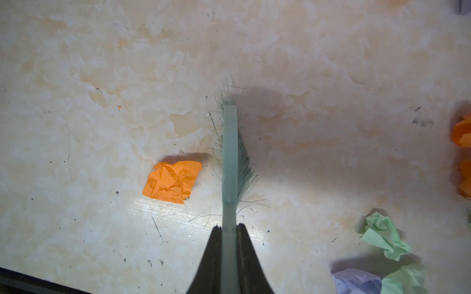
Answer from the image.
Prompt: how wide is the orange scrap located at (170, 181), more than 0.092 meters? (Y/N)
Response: N

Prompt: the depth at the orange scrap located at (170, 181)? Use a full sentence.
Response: In this image, the depth of the orange scrap located at (170, 181) is roughly 0.191 meters.

